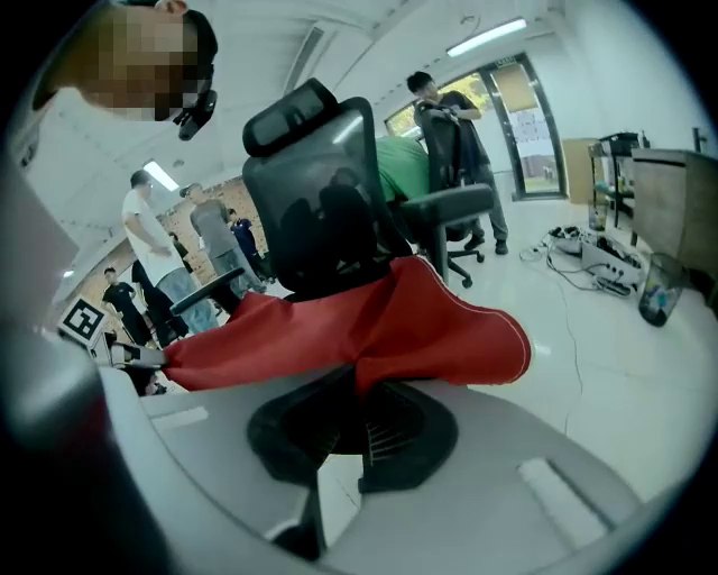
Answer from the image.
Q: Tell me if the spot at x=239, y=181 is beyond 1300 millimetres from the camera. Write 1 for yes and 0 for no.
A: 1
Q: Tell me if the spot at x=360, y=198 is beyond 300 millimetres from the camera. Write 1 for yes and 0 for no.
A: 1
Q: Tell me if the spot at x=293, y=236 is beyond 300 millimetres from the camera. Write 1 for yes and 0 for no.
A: 1
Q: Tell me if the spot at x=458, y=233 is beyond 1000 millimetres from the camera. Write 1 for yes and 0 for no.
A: 0
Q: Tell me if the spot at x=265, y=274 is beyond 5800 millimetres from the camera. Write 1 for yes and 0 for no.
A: 0
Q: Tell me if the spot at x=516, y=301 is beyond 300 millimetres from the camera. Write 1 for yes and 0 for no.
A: 1
